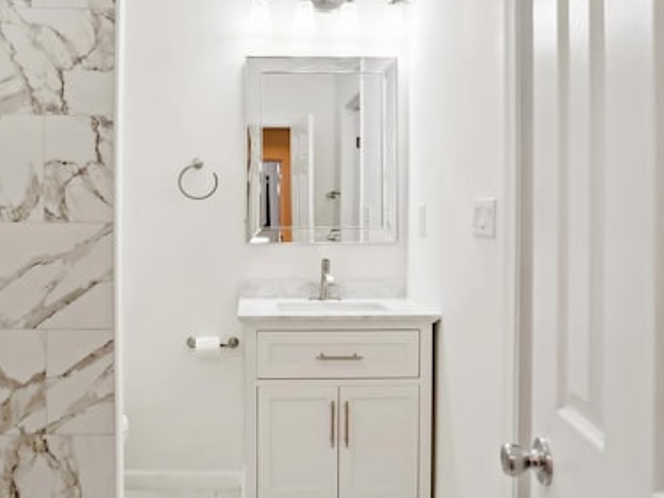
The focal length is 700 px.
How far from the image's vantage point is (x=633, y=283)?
0.77 meters

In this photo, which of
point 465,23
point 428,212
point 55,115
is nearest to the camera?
point 55,115

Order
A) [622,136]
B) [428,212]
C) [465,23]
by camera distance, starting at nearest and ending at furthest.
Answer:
[622,136] → [465,23] → [428,212]

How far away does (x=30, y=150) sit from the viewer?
180cm

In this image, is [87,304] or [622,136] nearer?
[622,136]

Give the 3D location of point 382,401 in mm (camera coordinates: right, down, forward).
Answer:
(179, 561, 2655)

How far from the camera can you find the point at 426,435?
269cm

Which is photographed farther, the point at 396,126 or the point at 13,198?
the point at 396,126

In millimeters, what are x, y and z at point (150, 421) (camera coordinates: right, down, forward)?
(-820, 777, 3141)

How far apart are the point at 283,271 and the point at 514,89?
1.52 meters

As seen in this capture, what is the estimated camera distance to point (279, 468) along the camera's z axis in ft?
8.58

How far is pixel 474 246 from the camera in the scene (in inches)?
88.8

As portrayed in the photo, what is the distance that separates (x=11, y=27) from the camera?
5.80ft

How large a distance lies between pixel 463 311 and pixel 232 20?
1.66 meters

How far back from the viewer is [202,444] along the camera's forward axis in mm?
3177

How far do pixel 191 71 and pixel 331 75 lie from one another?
2.06ft

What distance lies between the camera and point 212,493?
312 cm

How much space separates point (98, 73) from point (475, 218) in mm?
1193

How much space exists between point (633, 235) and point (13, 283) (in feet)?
5.19

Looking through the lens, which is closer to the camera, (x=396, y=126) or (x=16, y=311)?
(x=16, y=311)

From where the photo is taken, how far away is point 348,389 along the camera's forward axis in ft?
8.63

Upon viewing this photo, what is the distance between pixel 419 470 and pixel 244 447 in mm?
653

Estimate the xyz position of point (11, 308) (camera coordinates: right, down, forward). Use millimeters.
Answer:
(-867, 161, 1826)
